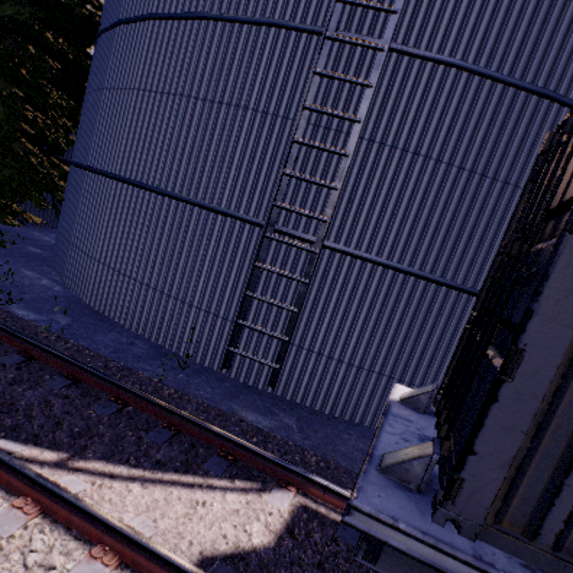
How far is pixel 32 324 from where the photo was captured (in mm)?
7533

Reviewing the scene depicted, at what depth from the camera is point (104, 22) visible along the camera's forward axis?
11.4 m

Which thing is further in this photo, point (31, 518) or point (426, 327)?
point (426, 327)

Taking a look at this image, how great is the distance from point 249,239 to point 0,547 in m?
6.02

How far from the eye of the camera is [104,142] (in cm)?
1026

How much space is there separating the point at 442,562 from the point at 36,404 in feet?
14.8

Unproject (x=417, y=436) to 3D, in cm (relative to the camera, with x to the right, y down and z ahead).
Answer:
(101, 118, 356)

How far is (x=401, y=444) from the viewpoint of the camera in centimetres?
326

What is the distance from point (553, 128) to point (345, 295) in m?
4.05

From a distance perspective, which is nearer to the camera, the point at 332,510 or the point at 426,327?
the point at 332,510

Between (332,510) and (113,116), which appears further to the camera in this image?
(113,116)

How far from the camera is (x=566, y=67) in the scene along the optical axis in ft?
24.8

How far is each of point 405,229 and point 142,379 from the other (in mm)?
4799

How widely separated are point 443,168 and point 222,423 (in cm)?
521

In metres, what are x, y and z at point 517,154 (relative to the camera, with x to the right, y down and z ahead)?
(3.56, -2.00, 7.67)

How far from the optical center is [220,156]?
27.6ft

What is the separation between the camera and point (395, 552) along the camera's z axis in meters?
2.36

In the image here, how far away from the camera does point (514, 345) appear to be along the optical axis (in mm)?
2226

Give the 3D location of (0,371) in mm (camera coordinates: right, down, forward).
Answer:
(-3524, 1054, 5421)

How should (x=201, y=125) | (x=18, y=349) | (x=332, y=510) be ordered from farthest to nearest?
(x=201, y=125)
(x=18, y=349)
(x=332, y=510)

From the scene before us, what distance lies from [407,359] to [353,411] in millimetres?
1306

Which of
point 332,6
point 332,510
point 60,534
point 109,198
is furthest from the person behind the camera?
point 109,198

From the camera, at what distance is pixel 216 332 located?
27.7 ft
